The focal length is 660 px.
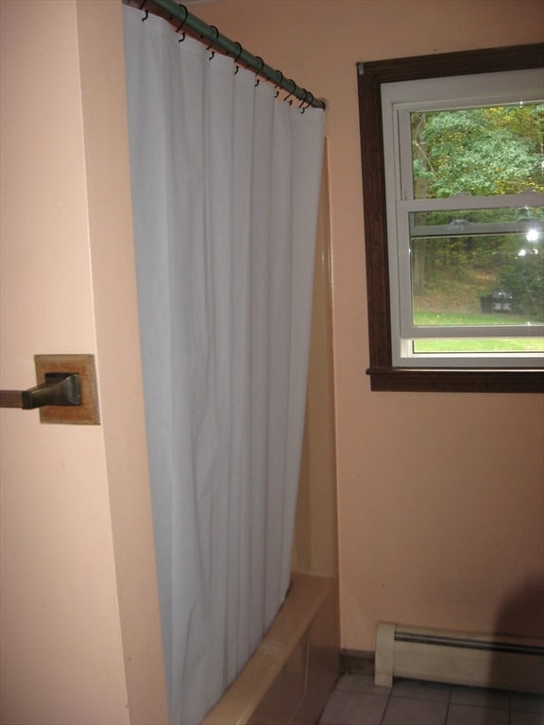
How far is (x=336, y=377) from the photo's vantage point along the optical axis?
7.48ft

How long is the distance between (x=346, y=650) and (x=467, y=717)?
471 mm

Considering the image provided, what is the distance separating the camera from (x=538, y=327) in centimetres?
211

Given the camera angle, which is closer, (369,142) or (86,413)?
(86,413)

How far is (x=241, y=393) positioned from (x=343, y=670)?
1344 mm

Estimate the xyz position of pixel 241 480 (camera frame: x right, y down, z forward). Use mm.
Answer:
(-74, 283, 1588)

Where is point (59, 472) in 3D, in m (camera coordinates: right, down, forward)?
(-0.34, 0.18, 1.07)

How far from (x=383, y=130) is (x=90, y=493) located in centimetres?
160

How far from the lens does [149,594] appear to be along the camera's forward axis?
3.78ft

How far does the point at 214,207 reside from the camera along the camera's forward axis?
1439 mm

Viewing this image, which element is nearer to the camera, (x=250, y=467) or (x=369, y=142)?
(x=250, y=467)

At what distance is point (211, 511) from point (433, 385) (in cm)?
100

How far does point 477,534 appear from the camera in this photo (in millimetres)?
2211

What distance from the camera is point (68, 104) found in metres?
0.99

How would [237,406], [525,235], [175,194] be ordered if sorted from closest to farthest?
[175,194], [237,406], [525,235]

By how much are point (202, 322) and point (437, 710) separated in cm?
155

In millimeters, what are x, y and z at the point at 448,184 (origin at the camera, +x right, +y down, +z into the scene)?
(577, -583, 2158)

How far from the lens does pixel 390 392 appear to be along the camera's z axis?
2230 millimetres

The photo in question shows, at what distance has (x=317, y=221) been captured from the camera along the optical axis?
2.10 meters

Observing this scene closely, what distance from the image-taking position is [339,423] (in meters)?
2.30

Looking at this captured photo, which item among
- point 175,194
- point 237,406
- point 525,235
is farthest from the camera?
point 525,235

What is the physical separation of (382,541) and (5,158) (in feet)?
5.82

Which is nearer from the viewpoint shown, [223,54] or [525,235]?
[223,54]
